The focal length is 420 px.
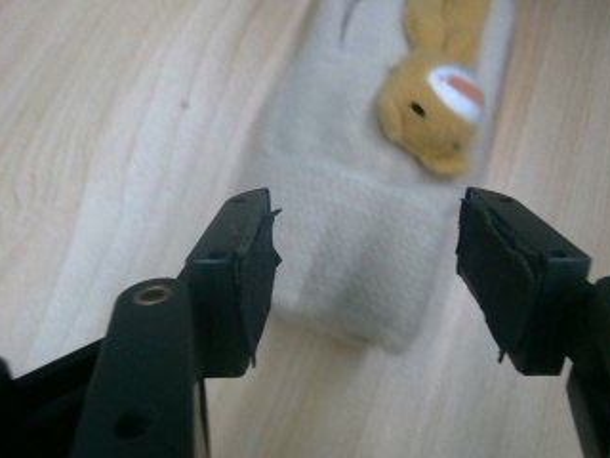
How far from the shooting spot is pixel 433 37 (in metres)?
0.178

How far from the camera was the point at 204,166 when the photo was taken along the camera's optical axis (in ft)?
0.604

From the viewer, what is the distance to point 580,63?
0.688 ft

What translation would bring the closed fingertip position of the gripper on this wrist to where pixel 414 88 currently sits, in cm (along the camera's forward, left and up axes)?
(3.0, -2.3, 4.3)

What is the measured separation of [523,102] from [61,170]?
21.7 cm

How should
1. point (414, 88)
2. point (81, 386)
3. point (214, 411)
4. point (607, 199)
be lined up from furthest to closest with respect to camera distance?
point (607, 199) → point (214, 411) → point (414, 88) → point (81, 386)

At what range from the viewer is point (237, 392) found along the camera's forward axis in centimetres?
15.9

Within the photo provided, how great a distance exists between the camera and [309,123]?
16.6 cm

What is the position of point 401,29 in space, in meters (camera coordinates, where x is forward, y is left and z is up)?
(0.177, -0.042, 0.087)

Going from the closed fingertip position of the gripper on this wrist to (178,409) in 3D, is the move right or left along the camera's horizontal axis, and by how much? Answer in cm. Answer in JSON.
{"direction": "left", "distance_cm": 3.0}

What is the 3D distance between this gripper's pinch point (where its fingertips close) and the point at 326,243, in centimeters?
4.9

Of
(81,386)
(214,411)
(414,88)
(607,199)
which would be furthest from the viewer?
(607,199)

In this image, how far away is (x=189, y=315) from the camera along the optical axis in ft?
0.234

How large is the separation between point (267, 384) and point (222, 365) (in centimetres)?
8.2

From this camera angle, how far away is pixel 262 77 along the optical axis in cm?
19.9

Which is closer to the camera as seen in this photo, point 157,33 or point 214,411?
point 214,411

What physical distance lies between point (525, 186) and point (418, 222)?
7.1cm

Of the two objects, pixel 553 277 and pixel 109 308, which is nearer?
pixel 553 277

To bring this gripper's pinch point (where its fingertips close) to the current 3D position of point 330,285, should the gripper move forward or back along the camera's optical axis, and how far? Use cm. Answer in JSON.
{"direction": "forward", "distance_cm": 4.5}

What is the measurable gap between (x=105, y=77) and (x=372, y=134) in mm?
125

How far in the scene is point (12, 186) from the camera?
179 millimetres

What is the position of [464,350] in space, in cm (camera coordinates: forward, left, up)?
(16.6, -6.6, -5.0)

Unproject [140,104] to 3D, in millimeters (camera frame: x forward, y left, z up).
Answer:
(192, 73, 56)

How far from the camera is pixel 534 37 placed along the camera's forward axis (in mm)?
213

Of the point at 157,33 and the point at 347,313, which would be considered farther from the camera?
the point at 157,33

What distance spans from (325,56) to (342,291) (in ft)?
0.324
